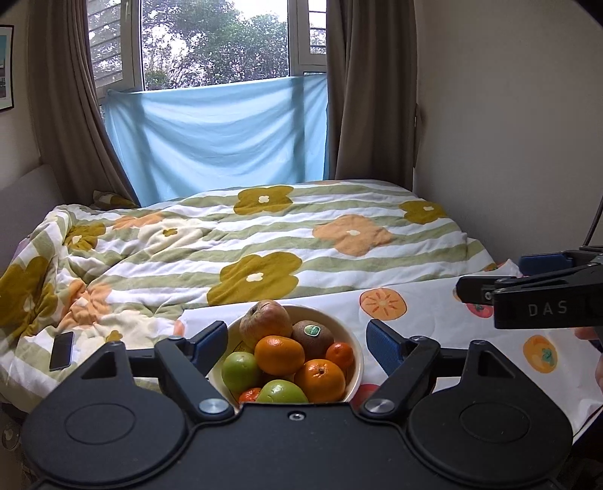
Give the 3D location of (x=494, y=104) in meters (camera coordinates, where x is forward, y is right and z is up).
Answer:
(0.800, 0.810, 0.644)

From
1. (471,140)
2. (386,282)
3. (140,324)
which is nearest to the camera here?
(140,324)

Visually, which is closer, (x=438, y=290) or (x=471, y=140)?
(x=438, y=290)

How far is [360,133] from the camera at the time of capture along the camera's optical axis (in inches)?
55.46

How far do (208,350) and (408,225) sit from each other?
1065mm

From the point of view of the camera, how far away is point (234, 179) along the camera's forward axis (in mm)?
1584

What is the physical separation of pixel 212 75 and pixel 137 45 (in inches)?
19.89

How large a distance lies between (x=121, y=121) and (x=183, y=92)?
0.402m

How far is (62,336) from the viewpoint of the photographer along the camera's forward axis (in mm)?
597

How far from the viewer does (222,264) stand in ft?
2.940

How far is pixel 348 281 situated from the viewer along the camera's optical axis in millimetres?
790

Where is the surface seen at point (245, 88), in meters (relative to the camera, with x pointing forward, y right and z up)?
(1.318, -0.282, 0.948)

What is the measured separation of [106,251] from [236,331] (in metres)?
0.853

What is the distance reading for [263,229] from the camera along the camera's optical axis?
1.043 metres

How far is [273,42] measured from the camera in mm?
1218

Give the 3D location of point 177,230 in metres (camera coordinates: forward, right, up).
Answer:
(1.041, -0.472, 0.124)

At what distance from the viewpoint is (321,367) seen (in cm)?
30.3

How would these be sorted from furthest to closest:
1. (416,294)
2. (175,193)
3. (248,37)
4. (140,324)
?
1. (175,193)
2. (248,37)
3. (140,324)
4. (416,294)

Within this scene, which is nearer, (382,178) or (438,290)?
(438,290)

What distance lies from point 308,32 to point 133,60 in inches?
39.43

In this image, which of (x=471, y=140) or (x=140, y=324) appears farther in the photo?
(x=471, y=140)

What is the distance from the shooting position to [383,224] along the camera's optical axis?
1060 mm

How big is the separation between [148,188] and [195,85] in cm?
66.9
